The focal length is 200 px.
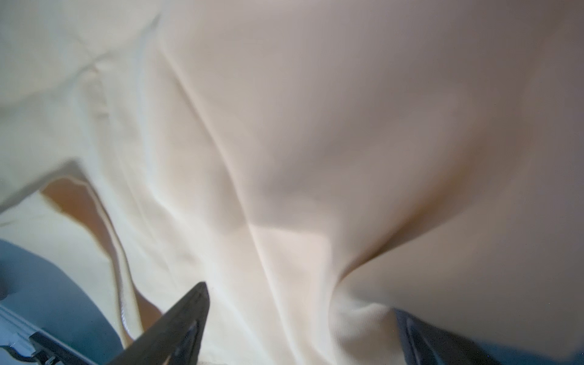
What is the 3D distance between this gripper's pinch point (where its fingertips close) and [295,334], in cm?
6.0

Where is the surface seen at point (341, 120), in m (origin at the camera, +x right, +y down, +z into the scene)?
(0.018, -0.022, 0.087)

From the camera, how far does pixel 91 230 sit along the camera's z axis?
0.172m

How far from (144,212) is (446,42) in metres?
0.185

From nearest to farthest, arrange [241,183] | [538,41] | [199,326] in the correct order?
[538,41] → [199,326] → [241,183]

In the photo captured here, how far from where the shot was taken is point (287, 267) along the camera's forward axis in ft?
0.396

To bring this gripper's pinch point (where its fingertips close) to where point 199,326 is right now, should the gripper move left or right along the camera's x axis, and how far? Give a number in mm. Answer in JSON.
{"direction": "left", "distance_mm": 41}

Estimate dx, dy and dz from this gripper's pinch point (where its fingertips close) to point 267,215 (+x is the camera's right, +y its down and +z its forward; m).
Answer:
(-0.017, -0.030, 0.020)

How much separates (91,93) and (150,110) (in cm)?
5.4

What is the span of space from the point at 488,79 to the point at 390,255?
0.241ft

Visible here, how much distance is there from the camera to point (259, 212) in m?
0.115

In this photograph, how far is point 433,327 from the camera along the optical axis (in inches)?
2.68

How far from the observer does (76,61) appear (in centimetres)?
12.4

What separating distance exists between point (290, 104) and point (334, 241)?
6.7 centimetres

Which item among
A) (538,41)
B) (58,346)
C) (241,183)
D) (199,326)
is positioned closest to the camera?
(538,41)

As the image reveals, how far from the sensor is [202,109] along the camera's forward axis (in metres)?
0.101

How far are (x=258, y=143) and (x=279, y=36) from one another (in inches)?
1.70

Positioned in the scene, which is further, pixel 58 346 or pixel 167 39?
pixel 58 346

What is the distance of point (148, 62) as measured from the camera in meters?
0.105

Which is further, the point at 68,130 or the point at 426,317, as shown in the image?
the point at 68,130

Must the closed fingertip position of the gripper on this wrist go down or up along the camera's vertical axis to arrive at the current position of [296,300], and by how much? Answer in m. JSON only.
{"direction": "down", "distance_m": 0.021}

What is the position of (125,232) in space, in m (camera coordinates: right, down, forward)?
(-0.134, 0.041, 0.158)

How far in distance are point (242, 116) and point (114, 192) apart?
0.125 m

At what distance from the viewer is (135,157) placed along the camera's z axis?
0.129m

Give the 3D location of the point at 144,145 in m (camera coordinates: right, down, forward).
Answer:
(-0.093, -0.018, 0.122)

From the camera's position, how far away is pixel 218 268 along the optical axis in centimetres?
13.7

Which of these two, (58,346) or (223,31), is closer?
(223,31)
